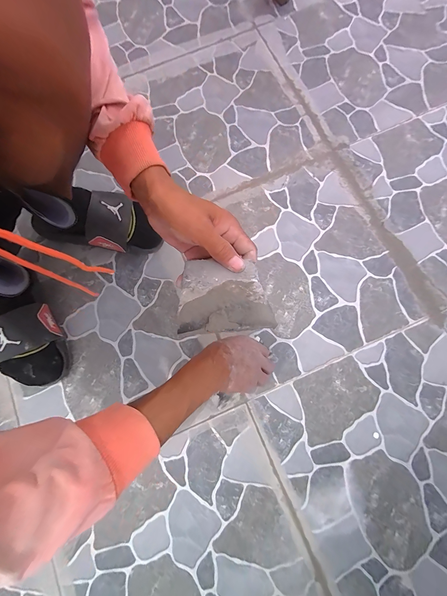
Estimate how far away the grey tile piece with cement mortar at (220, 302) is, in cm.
26.7
